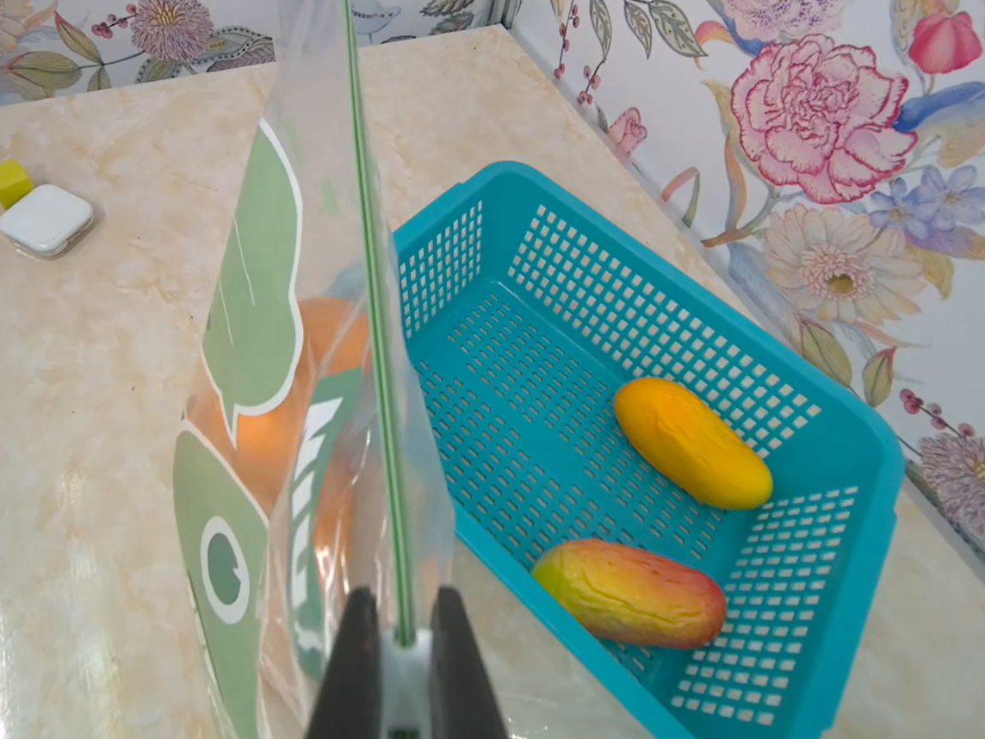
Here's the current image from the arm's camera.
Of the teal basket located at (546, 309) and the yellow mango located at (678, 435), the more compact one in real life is the yellow mango.
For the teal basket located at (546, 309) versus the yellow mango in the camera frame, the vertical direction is up.
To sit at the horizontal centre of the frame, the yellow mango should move left.
